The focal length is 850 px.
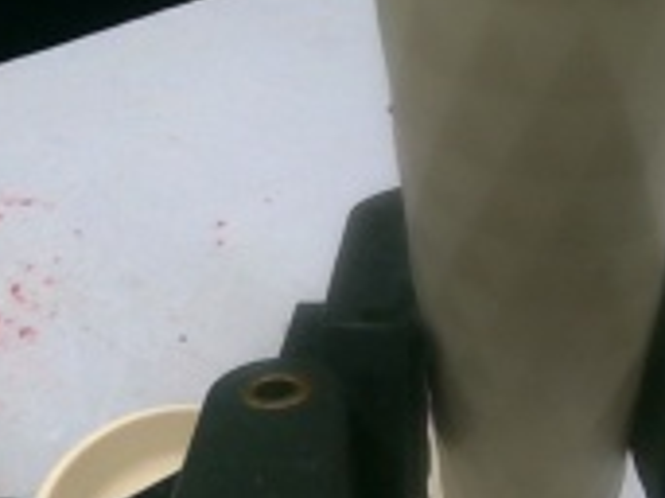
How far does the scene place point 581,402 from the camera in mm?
79

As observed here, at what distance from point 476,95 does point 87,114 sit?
1.249 feet

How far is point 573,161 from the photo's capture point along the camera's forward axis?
0.203ft

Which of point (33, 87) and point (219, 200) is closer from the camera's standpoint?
point (219, 200)

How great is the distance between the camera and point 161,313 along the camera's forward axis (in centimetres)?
30.4

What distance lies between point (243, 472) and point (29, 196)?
326mm

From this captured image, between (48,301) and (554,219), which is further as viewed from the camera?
(48,301)

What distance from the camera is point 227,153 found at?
0.39m

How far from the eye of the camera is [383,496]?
0.08 metres

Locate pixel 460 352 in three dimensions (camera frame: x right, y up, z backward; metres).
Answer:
(0.012, -0.010, -0.080)

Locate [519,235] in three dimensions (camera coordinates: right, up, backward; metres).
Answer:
(0.015, 0.001, -0.067)

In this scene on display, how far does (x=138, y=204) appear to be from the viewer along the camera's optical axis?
358 millimetres

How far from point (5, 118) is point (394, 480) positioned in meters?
0.38

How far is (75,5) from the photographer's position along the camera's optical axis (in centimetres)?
114.2

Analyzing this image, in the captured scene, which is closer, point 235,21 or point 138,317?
point 138,317

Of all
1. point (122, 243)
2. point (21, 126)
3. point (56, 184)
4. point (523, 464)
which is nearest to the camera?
point (523, 464)

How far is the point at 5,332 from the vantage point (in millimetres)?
300

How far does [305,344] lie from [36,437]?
0.667 ft

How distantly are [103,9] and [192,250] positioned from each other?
931 millimetres

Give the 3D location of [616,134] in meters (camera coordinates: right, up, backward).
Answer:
(0.021, 0.009, -0.060)

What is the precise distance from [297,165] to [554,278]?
0.31m

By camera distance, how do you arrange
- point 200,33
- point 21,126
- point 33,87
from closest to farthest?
point 21,126, point 33,87, point 200,33

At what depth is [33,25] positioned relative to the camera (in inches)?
43.70
